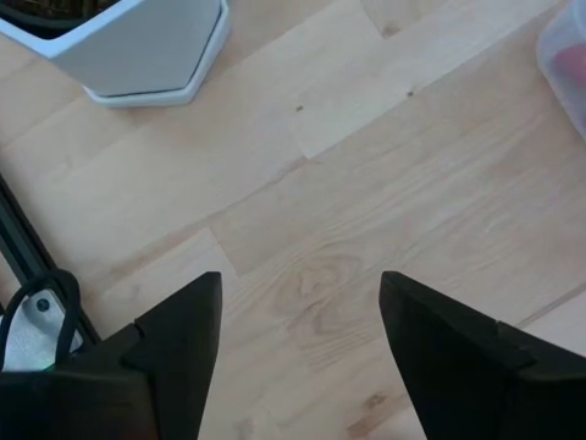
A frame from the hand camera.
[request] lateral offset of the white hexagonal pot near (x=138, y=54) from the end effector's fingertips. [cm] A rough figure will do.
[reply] 8 left
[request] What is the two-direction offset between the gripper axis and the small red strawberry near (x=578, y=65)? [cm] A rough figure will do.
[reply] 19 right, 7 up
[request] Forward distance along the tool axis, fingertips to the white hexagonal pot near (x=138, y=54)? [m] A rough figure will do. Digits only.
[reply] 0.14
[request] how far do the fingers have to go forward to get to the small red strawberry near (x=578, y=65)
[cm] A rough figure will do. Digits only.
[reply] 18
